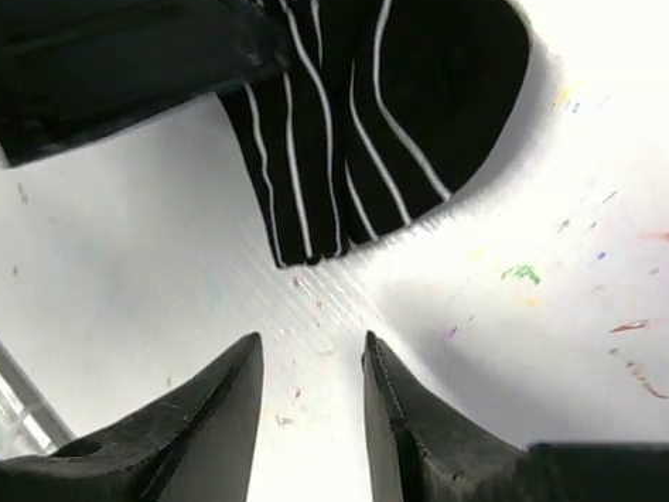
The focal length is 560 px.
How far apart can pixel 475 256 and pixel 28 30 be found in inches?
5.20

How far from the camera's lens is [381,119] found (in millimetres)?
172

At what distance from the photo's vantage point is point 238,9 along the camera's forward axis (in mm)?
162

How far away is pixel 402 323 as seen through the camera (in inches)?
7.24

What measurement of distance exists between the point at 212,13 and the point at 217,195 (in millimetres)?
71

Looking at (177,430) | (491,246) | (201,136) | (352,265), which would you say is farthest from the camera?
(201,136)

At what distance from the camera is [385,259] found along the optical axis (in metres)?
0.183

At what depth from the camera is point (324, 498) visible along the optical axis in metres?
0.210

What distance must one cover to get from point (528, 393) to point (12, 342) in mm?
257

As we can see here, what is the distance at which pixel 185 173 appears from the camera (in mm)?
215

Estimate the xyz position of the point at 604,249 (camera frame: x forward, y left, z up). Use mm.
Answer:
(153, -74, 0)

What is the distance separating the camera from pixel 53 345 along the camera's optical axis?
270 millimetres

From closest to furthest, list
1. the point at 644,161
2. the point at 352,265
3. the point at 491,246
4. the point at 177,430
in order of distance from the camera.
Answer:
the point at 177,430 < the point at 644,161 < the point at 491,246 < the point at 352,265

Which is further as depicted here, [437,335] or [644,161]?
[437,335]

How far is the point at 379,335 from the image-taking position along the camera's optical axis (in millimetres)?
189

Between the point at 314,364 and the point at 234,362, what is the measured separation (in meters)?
0.085

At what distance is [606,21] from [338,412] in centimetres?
14.7

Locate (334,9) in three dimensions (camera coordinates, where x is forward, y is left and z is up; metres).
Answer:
(0.171, 0.000, 0.073)

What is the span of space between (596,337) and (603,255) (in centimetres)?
2.4

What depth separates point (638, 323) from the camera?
0.498 feet

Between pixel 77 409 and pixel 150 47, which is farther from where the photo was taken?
pixel 77 409

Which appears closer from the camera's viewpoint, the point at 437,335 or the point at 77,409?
the point at 437,335

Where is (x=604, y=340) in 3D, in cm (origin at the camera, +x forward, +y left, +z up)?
(15.6, -7.7, -2.5)
